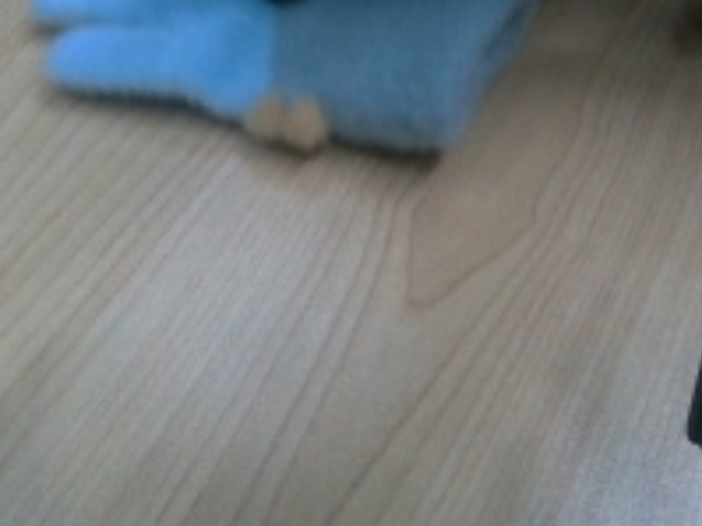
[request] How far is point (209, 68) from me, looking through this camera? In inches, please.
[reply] Depth: 7.1 inches.
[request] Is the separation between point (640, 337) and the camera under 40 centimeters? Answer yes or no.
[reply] Yes
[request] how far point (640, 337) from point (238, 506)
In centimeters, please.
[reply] Approximately 8.0 centimeters.
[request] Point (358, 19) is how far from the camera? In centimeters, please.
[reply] About 17.8 centimeters from the camera.
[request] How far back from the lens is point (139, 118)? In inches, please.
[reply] Roughly 7.3 inches from the viewpoint.
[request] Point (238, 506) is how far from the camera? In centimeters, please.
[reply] It's about 12.6 centimeters away.
